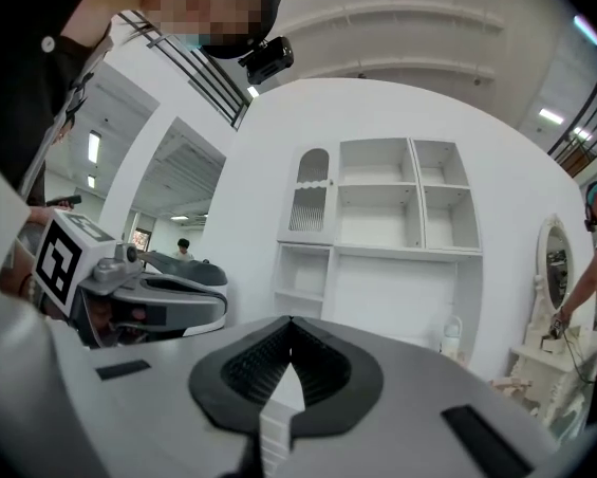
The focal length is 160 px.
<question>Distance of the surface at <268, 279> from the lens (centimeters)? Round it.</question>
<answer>108</answer>
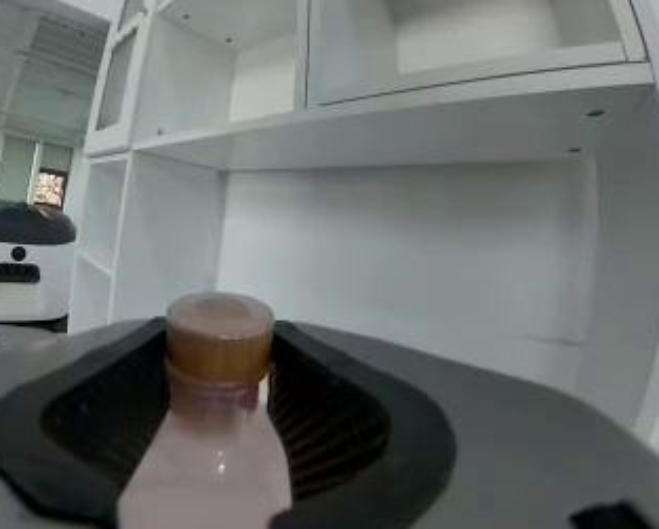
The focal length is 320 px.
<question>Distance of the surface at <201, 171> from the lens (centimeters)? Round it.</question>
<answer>63</answer>
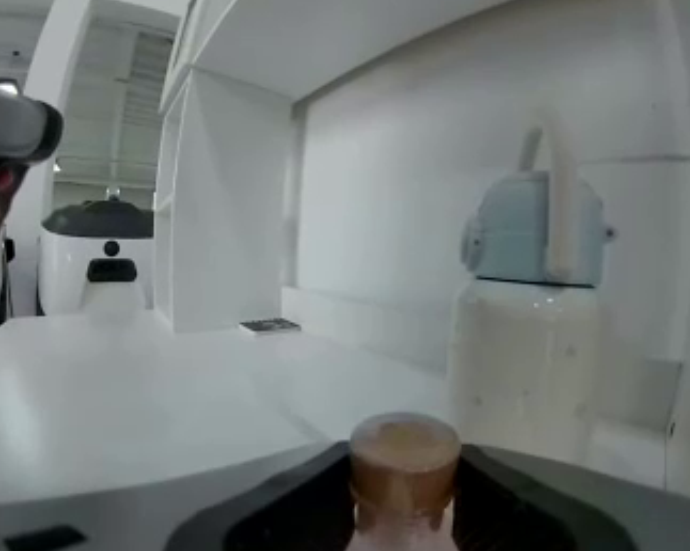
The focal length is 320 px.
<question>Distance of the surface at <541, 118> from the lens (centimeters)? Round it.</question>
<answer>30</answer>
